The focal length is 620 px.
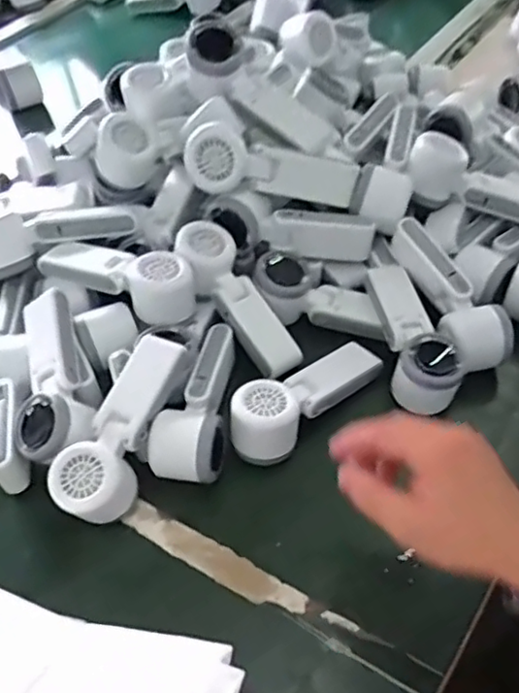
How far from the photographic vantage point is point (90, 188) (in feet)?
2.441

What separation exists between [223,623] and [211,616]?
0.036 feet

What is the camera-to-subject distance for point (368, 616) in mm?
477

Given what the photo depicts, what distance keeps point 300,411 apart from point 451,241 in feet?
0.828

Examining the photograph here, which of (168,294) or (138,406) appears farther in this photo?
(168,294)

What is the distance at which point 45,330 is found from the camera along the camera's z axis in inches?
22.91

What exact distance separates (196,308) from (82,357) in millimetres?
121

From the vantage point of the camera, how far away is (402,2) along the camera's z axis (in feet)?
4.364

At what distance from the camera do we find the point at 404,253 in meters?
0.654

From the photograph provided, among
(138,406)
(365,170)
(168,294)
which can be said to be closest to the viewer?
(138,406)

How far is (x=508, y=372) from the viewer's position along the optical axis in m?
0.640

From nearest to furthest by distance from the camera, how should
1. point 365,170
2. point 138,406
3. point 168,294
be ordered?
point 138,406, point 168,294, point 365,170

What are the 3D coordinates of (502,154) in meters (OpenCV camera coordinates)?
(0.276, -0.204, 0.760)

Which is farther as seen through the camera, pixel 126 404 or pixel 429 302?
pixel 429 302

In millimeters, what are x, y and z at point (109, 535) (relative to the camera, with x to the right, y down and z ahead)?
(-126, 160, 503)

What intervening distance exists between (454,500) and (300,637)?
169mm

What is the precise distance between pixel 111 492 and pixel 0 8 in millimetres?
1145

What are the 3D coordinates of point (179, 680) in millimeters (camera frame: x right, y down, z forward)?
(-53, 220, 374)

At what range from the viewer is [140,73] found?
0.735m

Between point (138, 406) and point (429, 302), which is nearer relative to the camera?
point (138, 406)

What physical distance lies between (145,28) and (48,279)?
0.830 meters

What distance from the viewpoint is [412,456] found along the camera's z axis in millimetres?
363

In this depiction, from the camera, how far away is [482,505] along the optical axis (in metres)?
0.354
